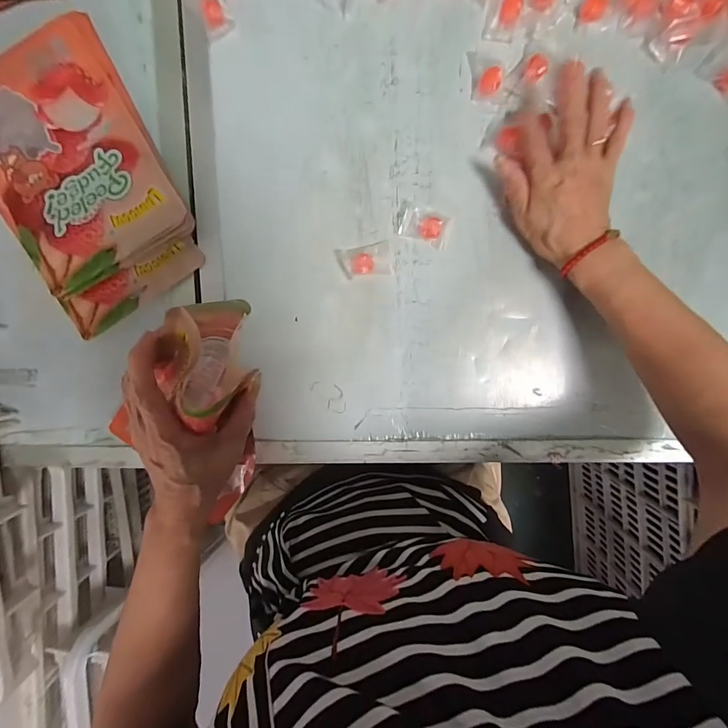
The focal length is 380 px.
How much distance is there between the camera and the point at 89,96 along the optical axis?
37.8cm

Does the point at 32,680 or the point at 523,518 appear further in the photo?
the point at 523,518

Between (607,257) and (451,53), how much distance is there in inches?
9.75

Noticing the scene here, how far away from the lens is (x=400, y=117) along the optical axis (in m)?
0.37

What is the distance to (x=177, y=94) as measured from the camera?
15.14 inches

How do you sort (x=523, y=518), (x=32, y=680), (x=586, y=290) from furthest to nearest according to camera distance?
(x=523, y=518), (x=32, y=680), (x=586, y=290)

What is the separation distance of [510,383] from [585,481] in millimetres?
889

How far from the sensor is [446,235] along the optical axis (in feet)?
1.25

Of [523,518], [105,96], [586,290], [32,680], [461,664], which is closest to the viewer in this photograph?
[461,664]

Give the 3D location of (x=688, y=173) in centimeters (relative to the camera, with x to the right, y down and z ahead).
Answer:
(31.7, -18.6, 36.9)

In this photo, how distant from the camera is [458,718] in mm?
190

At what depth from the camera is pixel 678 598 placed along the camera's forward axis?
8.68 inches

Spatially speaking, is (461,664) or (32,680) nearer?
(461,664)

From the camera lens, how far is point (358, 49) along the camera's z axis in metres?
0.37

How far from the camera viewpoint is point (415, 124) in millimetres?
374

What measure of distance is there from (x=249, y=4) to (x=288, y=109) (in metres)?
0.10

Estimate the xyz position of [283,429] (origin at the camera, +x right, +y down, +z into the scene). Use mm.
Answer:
(-87, 71, 411)

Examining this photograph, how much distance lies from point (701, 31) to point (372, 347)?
1.341ft

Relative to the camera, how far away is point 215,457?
29.2 cm

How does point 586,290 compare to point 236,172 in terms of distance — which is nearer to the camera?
point 586,290

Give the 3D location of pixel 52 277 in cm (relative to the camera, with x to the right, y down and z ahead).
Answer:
(-31.3, -8.7, 38.2)

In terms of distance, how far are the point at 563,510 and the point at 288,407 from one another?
3.507 ft

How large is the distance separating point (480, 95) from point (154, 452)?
42.8 cm
